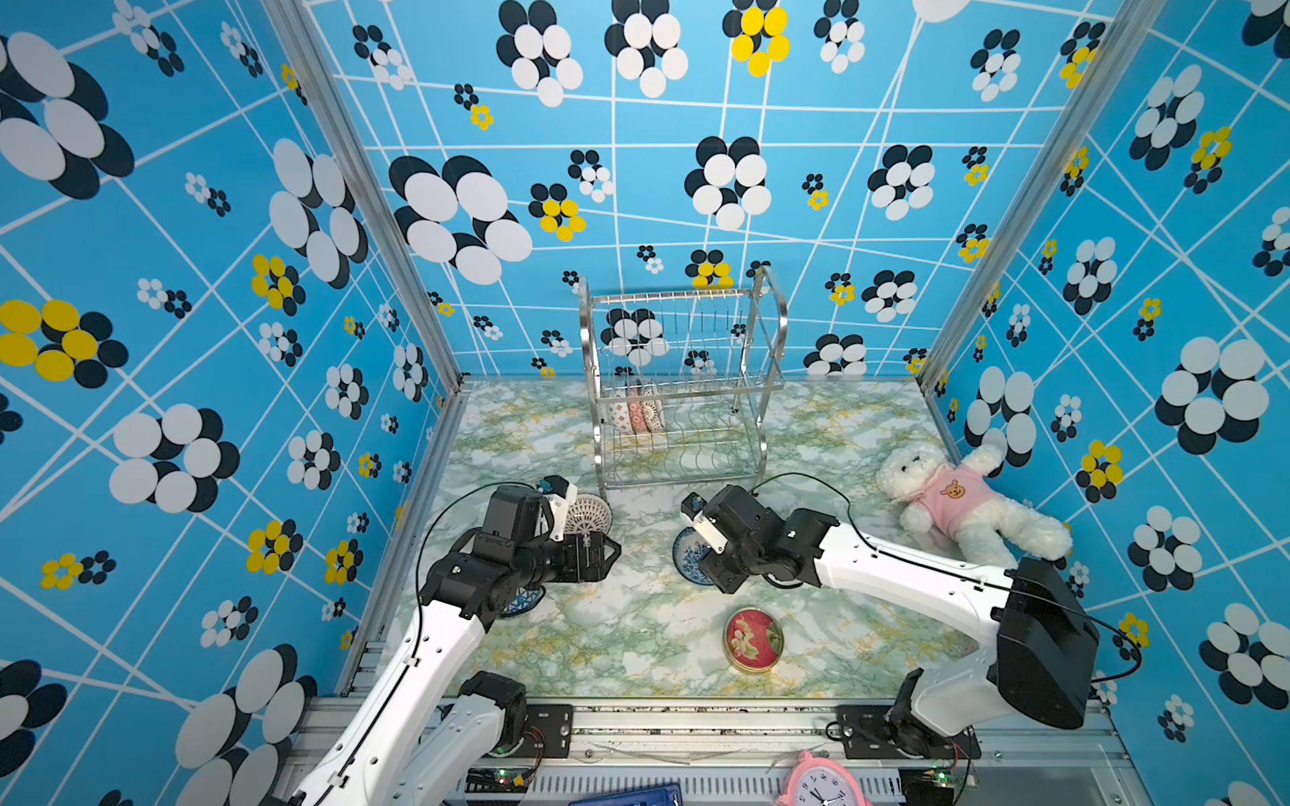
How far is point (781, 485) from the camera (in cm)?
103.3
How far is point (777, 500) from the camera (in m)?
1.013
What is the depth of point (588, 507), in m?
0.971
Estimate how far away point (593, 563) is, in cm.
67.3
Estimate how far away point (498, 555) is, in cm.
57.6
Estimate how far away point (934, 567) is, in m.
0.491
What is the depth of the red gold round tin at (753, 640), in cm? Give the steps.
Edge pixels: (730, 663), (776, 617)
Actual size ≈ 10.6 cm
Size in pixels = √((776 − 730)² + (663 − 617)²) = 65 px
Focal length ≈ 490 px
Depth = focal length × actual size / size in pixels = 490 × 10.6 / 65 = 79.9 cm
